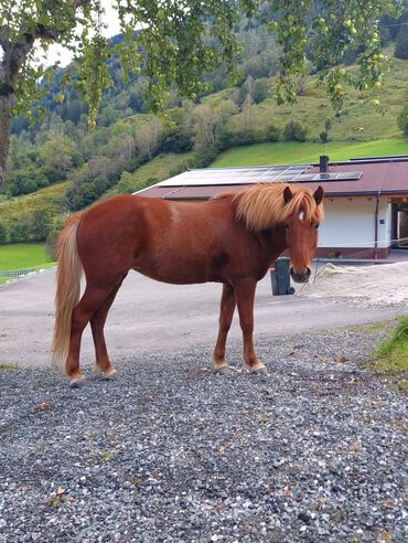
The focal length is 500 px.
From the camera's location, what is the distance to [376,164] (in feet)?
120

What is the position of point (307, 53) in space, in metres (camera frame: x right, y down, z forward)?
(1.47, -3.10, 6.98)

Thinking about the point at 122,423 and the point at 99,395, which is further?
the point at 99,395

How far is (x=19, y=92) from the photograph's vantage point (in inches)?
311

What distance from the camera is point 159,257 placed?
5694 millimetres

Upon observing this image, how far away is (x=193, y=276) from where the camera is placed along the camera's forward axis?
5.91m

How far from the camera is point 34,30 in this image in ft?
22.4

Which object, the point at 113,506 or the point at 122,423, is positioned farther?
the point at 122,423

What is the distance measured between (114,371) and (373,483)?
3.65 m

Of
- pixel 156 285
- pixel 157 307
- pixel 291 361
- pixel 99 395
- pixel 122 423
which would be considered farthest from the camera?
pixel 156 285

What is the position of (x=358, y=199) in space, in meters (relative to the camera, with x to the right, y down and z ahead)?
(9.15, -4.27, 28.95)

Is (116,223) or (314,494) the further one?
(116,223)

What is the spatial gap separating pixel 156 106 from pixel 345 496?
7552 mm

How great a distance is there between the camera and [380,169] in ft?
112

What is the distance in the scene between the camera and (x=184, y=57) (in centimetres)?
799

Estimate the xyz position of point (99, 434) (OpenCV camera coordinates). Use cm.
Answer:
(-90, 140, 436)

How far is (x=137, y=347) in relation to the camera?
34.5 feet

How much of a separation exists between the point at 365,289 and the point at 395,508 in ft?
45.9

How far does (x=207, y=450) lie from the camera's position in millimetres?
3902

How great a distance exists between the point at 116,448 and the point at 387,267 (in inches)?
719

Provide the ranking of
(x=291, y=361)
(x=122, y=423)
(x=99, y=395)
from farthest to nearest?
(x=291, y=361) → (x=99, y=395) → (x=122, y=423)

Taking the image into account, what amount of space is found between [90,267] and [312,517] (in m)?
3.57

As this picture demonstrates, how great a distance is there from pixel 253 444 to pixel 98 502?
4.11ft
